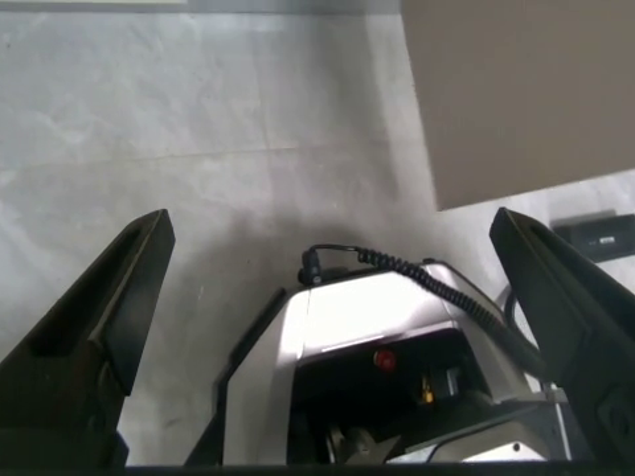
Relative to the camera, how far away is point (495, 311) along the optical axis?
0.650m

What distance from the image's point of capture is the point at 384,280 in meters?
0.590

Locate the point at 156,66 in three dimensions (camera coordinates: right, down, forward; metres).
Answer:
(-0.273, -0.291, 0.726)

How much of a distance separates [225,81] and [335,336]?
48.6cm

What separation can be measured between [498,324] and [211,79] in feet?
2.021

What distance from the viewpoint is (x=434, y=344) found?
62.0 centimetres

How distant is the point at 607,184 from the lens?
103.8 centimetres

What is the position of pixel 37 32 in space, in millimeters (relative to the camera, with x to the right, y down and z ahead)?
(-447, -328, 674)

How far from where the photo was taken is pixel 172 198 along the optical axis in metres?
0.754

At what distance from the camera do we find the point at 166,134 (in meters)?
0.746

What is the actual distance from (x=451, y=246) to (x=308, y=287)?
0.470m

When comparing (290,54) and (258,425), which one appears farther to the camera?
(290,54)

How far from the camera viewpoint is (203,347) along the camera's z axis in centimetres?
77.3

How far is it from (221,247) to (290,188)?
0.170m

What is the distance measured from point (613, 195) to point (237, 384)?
98.6cm

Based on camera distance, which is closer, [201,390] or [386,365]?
[386,365]

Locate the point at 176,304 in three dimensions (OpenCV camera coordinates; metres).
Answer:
(-0.250, 0.118, 0.759)

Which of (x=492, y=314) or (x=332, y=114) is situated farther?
(x=332, y=114)

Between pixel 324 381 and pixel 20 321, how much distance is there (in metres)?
0.504

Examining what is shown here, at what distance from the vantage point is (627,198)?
1055 mm

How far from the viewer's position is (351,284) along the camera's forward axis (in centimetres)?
57.7
